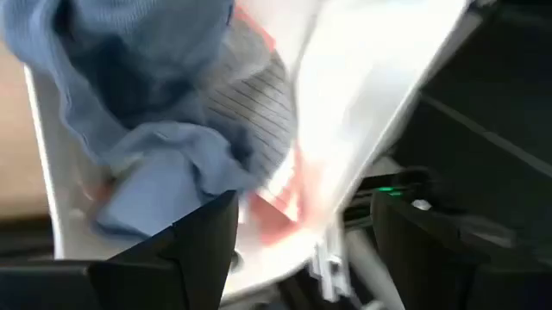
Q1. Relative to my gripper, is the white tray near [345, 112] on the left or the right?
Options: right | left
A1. right

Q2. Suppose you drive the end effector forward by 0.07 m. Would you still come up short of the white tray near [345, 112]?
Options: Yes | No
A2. No

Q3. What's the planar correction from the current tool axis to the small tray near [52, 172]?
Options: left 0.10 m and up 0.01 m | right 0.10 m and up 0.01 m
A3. left 0.10 m and up 0.01 m

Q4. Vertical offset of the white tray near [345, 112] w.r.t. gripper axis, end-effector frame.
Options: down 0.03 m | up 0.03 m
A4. up 0.03 m

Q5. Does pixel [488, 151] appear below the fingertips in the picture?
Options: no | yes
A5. no

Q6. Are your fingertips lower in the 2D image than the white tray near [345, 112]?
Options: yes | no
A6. yes

